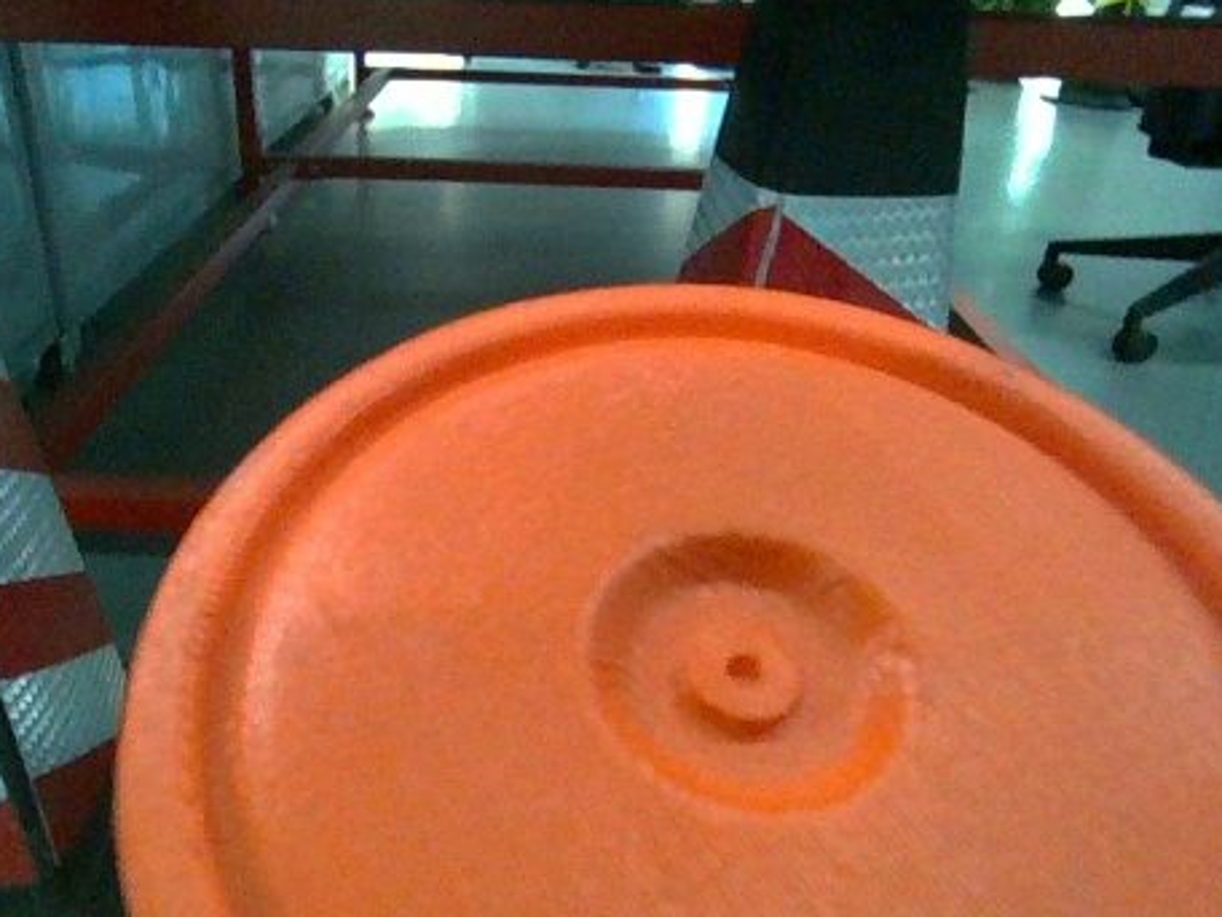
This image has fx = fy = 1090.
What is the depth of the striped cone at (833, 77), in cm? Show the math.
Real size ≈ 11.3 cm
Edge pixels: (741, 60), (963, 101)
Size in the image = √((963 − 741)² + (101 − 60)²) = 226 px
Depth = focal length × real size ÷ size in the image = 1090 × 11.3 ÷ 226 = 54.5 cm
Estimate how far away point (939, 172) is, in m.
0.546
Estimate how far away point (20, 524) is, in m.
0.646
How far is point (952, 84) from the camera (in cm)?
53.7
